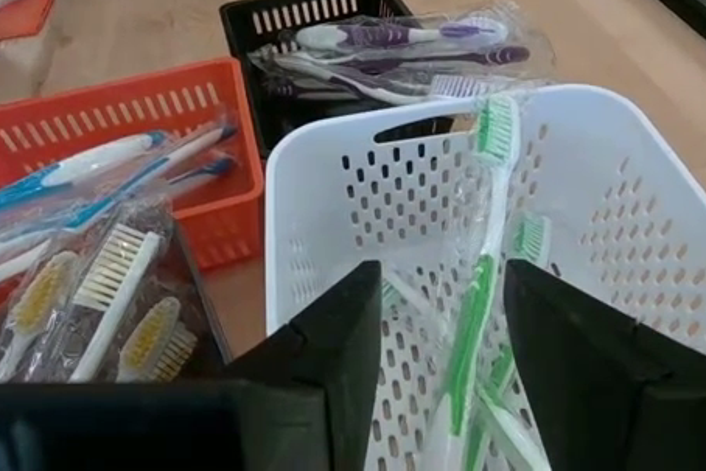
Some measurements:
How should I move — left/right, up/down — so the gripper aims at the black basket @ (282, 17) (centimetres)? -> Left by 8.6 centimeters, up by 4.8 centimeters
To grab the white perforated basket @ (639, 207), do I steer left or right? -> Right
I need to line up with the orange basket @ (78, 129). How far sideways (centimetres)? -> Left by 18.7 centimeters
